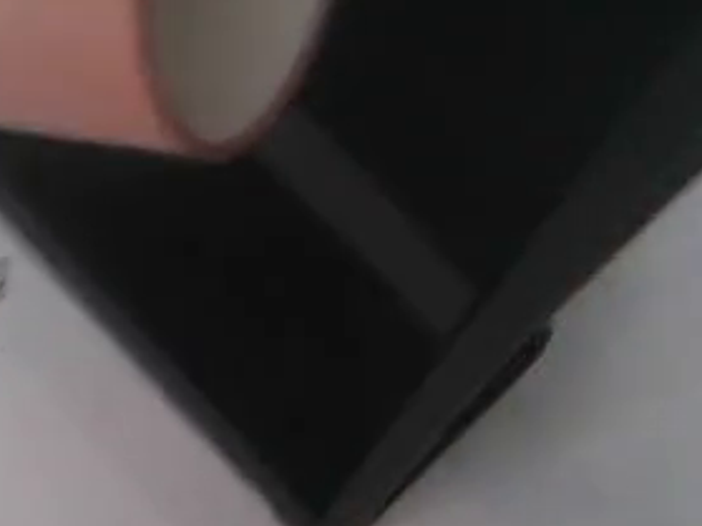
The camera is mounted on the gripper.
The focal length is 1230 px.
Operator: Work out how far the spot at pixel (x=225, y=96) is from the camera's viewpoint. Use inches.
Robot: The depth is 8.3 inches.
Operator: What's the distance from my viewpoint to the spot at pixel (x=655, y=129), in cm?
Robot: Around 19.1 centimetres.
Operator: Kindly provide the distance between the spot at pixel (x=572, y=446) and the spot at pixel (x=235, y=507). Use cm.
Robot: Best guess: 12.0 centimetres.
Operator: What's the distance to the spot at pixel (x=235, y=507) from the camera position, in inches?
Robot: Roughly 15.6 inches from the viewpoint.
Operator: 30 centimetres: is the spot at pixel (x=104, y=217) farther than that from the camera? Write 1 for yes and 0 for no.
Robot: 1
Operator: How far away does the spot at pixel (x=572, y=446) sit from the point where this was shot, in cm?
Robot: It's about 43.6 centimetres away.
